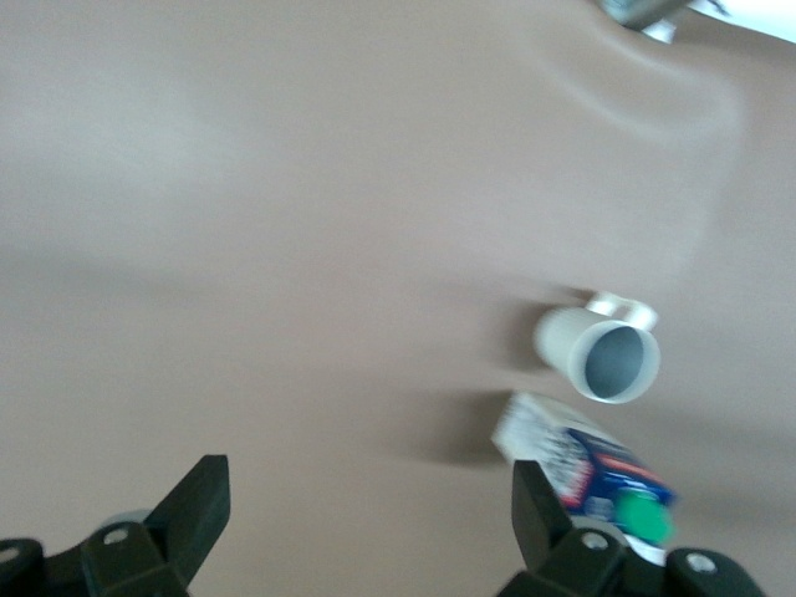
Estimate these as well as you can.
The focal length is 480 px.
1. I'm aiming for the milk at x=595, y=472: left or right from here?
right
2. What is the remaining forward travel for the fingers to reach the cup at x=602, y=355, in inches?
14.7
3. In which direction and by how much should the end effector translate sideways to align with the cup at x=602, y=355, in inches?
9.2 to the right
